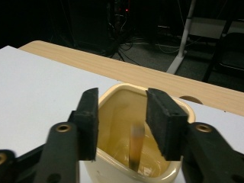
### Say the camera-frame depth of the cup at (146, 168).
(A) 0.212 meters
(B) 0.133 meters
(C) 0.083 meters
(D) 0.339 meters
(A) 0.212 meters

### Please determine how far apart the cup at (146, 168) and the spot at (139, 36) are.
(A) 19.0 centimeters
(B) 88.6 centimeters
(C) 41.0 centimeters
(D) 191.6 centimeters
(D) 191.6 centimeters

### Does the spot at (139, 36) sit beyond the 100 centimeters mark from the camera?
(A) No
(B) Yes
(B) Yes

